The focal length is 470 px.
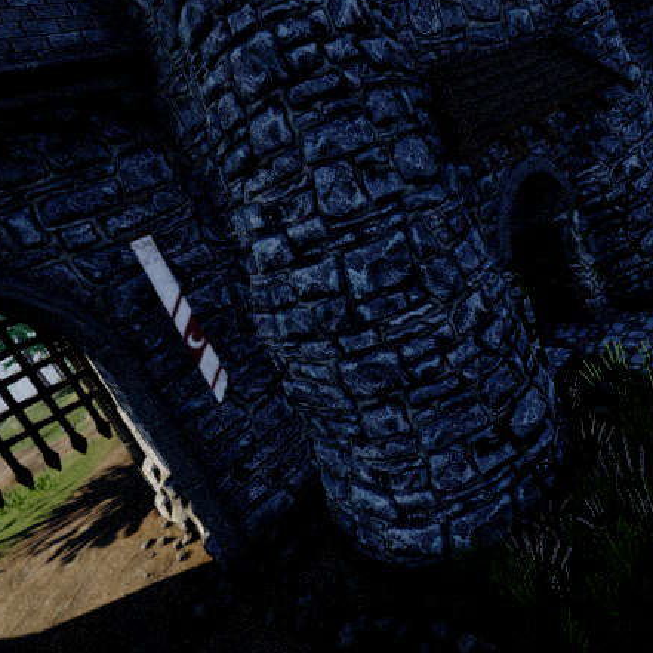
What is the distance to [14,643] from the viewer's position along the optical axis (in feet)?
34.9

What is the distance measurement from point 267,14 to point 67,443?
962 inches

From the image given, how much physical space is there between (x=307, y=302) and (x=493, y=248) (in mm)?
4084

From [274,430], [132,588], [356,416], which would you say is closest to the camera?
[356,416]

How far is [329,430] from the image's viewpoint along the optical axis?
7.91 metres

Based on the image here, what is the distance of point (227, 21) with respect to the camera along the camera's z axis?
5.72m

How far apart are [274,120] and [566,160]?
24.8ft

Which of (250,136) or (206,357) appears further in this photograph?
(206,357)

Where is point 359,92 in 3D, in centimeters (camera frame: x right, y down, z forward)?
(42, -292, 574)

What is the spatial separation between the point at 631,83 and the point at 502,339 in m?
7.29

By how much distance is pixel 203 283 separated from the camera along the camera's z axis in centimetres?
878

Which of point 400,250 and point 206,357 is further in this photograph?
point 206,357

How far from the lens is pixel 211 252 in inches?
348

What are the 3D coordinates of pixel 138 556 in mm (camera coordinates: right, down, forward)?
(-4085, 5058, 11415)

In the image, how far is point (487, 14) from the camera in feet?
27.4

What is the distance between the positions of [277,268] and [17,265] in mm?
3758

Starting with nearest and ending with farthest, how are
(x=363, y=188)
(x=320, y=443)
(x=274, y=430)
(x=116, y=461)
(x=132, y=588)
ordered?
(x=363, y=188), (x=320, y=443), (x=274, y=430), (x=132, y=588), (x=116, y=461)

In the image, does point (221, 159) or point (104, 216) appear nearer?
point (221, 159)

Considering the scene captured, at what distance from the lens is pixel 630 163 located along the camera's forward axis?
33.3 feet

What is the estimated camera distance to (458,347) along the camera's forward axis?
6271 millimetres

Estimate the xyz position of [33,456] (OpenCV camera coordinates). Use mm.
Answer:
(-13745, 6110, 24797)

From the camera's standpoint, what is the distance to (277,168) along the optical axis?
6.05 metres

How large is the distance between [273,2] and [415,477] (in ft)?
21.0
